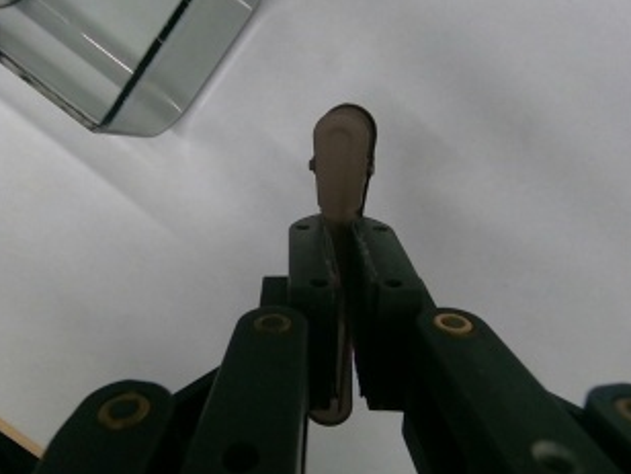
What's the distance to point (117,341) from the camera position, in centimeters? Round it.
15cm
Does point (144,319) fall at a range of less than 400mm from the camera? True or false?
True
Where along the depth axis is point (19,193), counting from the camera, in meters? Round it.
0.14m
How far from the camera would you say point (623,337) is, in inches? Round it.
6in
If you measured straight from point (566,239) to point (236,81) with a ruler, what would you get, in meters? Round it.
0.12m
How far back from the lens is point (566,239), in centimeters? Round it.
14cm
